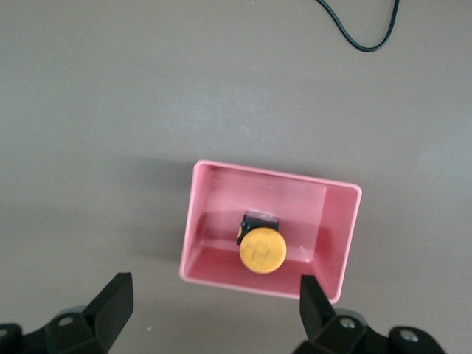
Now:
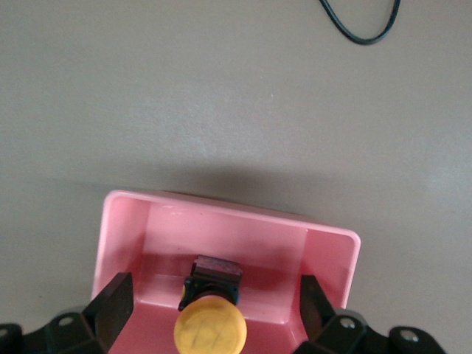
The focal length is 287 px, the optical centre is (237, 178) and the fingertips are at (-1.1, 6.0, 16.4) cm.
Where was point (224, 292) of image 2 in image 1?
[269, 229]
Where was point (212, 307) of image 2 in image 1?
[264, 233]
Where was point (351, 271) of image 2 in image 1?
[354, 217]
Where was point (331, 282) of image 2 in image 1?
[340, 228]
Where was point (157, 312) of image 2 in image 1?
[218, 252]
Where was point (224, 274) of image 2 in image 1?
[267, 221]
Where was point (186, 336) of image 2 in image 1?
[248, 251]
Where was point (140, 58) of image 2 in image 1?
[202, 68]
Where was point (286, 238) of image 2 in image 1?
[310, 195]
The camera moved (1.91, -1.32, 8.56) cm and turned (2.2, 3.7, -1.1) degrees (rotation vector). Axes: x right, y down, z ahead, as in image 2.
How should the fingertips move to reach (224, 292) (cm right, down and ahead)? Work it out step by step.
In image 1: (269, 229)
Lens distortion: small
With the camera's turn undone = (269, 229) rotated by (-2.2, -3.7, 1.1) degrees = (249, 241)
Shift in y = 241 - 292 = -51 px
Pixels from centre = 241 - 178 = 63 px
Depth = (focal length * move down - pixels from centre * move ahead) / shift = (287 * (-1.32) - 63 * 8.56) / (-51) = (-378.84 - 539.28) / (-51) = -918.12 / (-51) = 18.0 cm
Right of the camera = (x - centre x) * depth / focal length = (224 - 237) * 18.0 / 287 = -0.8 cm
Down from the camera = (y - centre y) * depth / focal length = (292 - 178) * 18.0 / 287 = 7.1 cm
Offset = (right, down, depth) - fingertips = (-0.8, 7.1, 18.0) - (-1.1, 6.0, 16.4) = (0.3, 1.1, 1.6) cm
Would the fingertips close on that exact spot? maybe
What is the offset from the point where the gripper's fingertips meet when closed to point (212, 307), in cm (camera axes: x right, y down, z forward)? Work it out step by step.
In image 1: (264, 233)
Lens distortion: small
With the camera's turn undone = (264, 233) rotated by (-2.2, -3.7, 1.1) degrees = (244, 245)
Shift in y = 245 - 307 = -62 px
Pixels from centre = 245 - 178 = 67 px
Depth = (focal length * move down - pixels from centre * move ahead) / shift = (287 * (-1.32) - 67 * 8.56) / (-62) = (-378.84 - 573.52) / (-62) = -952.36 / (-62) = 15.4 cm
Right of the camera = (x - centre x) * depth / focal length = (212 - 237) * 15.4 / 287 = -1.3 cm
Down from the camera = (y - centre y) * depth / focal length = (307 - 178) * 15.4 / 287 = 6.9 cm
Offset = (right, down, depth) - fingertips = (-1.3, 6.9, 15.4) - (-1.1, 6.0, 16.4) = (-0.2, 0.9, -1.0) cm
Would the fingertips close on that exact spot? yes
